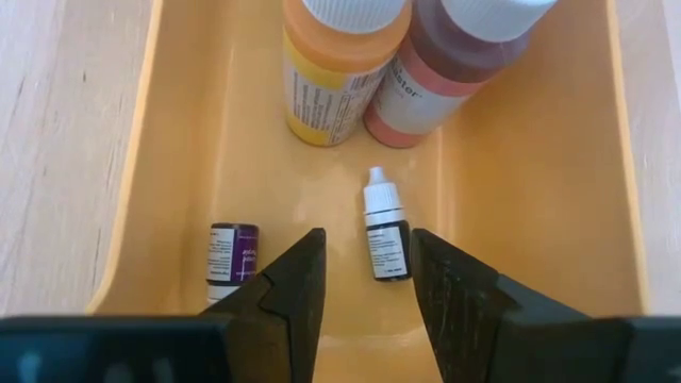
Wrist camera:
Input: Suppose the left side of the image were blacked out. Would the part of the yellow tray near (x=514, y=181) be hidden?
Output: no
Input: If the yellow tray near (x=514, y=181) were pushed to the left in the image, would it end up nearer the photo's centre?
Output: yes
